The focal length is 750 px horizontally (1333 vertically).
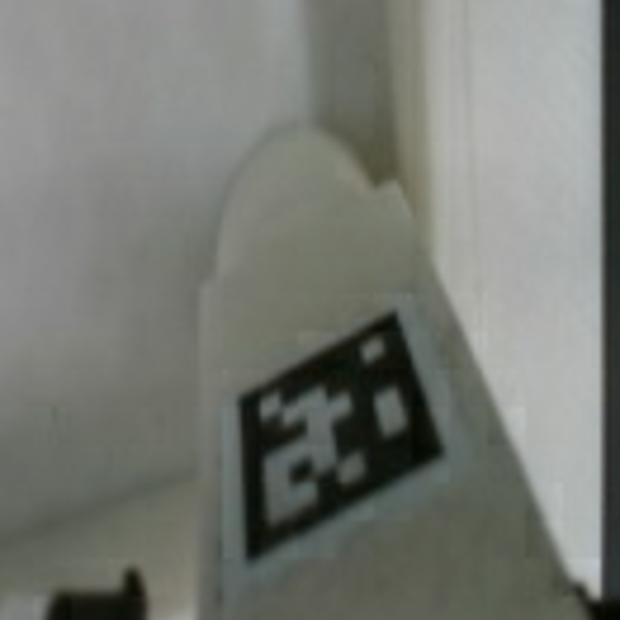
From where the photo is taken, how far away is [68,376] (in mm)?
142

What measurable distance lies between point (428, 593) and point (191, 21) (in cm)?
8.2

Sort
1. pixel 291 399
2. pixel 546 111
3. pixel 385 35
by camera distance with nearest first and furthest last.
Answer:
pixel 291 399 < pixel 546 111 < pixel 385 35

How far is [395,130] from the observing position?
138 mm

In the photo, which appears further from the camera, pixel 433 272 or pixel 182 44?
pixel 182 44

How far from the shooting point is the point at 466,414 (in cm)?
8.3

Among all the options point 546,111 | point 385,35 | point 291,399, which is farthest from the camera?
point 385,35

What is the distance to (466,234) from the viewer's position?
4.66 inches

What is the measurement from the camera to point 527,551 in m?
0.070

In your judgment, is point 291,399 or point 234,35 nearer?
point 291,399

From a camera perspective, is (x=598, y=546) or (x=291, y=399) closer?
(x=291, y=399)

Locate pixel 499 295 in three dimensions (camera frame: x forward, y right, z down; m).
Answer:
(0.121, 0.031, -0.001)

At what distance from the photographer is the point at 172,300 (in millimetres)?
142

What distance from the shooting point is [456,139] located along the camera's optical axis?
0.115 metres

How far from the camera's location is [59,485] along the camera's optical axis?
147 mm

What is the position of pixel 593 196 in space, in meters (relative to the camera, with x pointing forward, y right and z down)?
(0.119, 0.045, -0.010)

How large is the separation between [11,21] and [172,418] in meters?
0.051

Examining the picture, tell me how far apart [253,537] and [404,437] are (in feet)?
0.058

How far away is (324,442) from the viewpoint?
86mm

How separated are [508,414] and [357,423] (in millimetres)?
49

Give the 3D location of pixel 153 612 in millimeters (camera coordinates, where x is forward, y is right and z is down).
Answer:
(129, -27, 29)

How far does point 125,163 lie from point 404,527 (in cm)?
7.9

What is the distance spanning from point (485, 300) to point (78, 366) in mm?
76
